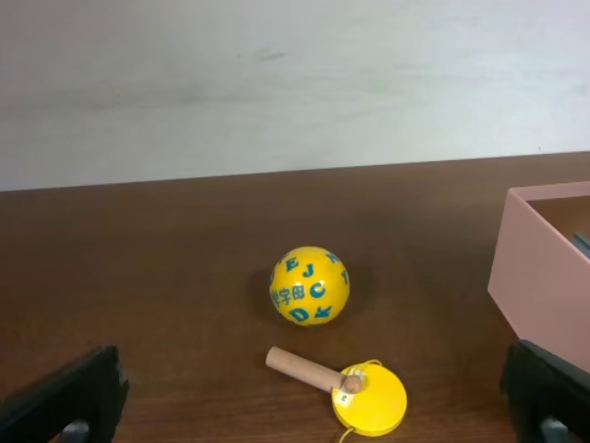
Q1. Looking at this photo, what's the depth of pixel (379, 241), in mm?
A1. 437

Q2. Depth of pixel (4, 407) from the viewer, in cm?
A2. 6.7

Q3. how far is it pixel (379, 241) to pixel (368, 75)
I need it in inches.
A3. 9.9

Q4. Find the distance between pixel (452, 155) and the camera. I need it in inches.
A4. 24.0

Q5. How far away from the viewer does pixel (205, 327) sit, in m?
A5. 0.346

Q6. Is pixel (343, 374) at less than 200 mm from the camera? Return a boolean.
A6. False

